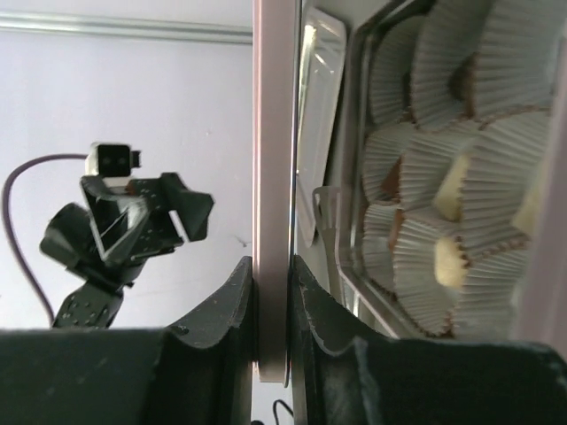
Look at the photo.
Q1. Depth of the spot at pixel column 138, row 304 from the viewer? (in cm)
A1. about 79.0 centimetres

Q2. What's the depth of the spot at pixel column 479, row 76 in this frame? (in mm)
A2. about 151 millimetres

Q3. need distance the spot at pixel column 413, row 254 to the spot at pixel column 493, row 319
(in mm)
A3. about 68 millimetres

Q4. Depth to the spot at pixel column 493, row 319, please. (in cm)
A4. about 15.9 centimetres

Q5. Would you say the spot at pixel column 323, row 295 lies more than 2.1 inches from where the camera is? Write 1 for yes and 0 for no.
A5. 1

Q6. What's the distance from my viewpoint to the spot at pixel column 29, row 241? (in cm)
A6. about 74.5 centimetres

